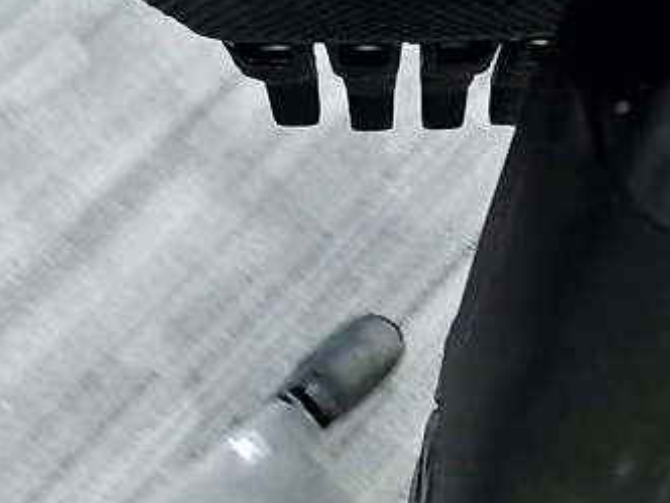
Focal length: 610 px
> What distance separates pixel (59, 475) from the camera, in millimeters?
roughly 594 millimeters
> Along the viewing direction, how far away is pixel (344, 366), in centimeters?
roughly 58.4 centimeters
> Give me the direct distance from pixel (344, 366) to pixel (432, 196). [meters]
roughly 0.186 meters
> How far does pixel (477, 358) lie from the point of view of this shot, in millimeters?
roughly 68 millimeters
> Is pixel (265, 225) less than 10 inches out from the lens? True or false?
false
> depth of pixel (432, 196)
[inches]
roughly 23.7 inches
